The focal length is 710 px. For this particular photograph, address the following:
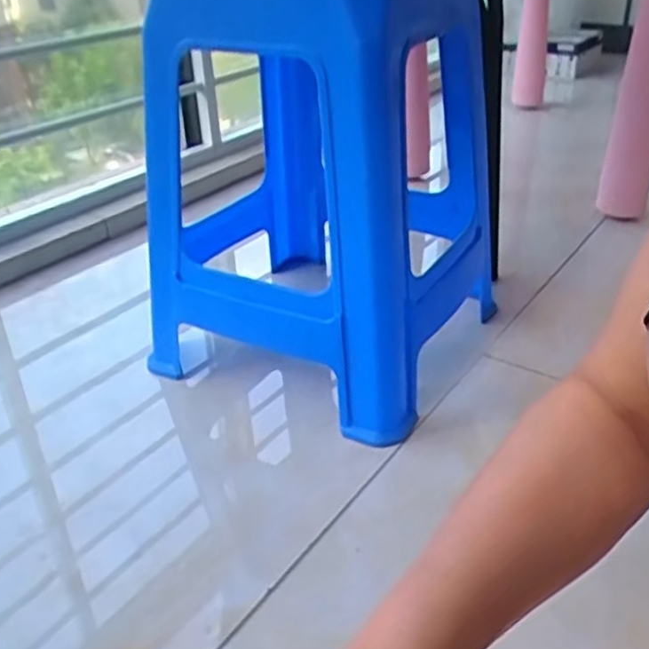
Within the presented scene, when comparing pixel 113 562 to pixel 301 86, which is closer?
pixel 301 86

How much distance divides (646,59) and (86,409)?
1241mm

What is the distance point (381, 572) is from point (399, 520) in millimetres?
59

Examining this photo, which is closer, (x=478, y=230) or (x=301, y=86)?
(x=478, y=230)

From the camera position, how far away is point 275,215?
1090 millimetres

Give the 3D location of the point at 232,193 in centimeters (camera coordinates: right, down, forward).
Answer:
(-22.0, -31.2, 168.2)

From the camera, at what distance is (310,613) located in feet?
1.971

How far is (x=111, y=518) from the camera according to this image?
1641 mm

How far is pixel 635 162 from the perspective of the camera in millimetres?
1248

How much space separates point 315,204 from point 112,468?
2.620 feet

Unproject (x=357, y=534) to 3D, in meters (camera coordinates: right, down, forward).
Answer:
(0.031, 0.198, 0.670)

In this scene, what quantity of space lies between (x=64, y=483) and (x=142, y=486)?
0.795 ft

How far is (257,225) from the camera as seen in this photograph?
1069mm

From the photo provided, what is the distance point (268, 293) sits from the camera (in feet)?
2.548

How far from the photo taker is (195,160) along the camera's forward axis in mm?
1527

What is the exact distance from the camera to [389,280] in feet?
2.409

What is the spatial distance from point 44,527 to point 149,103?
1056mm

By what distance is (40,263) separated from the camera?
3.976 feet

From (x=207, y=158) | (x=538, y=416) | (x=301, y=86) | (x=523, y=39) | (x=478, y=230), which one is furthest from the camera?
(x=523, y=39)

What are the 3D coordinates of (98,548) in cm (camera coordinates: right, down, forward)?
(-51.9, 51.3, 164.2)

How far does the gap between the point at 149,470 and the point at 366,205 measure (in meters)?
1.171

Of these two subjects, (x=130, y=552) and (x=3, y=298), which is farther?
(x=130, y=552)

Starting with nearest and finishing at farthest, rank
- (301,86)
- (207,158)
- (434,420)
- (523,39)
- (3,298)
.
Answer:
(434,420) → (301,86) → (3,298) → (207,158) → (523,39)
